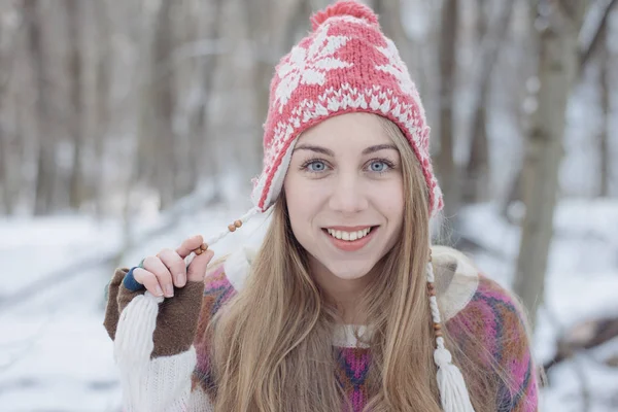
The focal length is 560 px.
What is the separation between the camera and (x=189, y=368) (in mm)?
1483

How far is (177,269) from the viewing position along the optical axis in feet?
4.73

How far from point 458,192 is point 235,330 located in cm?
412

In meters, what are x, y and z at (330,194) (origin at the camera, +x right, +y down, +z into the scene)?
(0.06, -0.03, 1.52)

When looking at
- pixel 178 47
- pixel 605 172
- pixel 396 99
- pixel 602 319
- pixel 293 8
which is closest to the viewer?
pixel 396 99

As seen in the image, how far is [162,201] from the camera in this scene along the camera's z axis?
7.82 metres

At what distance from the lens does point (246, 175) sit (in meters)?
9.27

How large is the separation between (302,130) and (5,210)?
14409 mm

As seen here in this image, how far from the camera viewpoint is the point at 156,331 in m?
1.44

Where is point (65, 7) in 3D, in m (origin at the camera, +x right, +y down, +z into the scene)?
(-4.03, -3.28, 9.30)

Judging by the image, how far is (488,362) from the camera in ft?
5.49

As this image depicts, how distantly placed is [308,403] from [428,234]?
1.95ft

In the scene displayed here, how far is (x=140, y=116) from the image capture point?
23.6 ft

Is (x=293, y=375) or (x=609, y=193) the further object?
(x=609, y=193)

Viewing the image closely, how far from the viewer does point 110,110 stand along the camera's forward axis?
1141 centimetres

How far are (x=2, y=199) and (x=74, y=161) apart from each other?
4.51 m

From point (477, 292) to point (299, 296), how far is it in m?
0.57

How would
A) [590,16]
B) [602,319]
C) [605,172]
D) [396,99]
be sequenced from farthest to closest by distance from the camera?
[605,172]
[602,319]
[590,16]
[396,99]

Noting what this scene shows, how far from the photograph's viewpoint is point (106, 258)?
19.4ft

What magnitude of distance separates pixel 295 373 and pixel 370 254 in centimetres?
42

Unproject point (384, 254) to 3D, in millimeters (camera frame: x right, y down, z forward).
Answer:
(228, 147, 1692)

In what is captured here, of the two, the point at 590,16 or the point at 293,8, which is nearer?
the point at 590,16

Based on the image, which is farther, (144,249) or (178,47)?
(178,47)
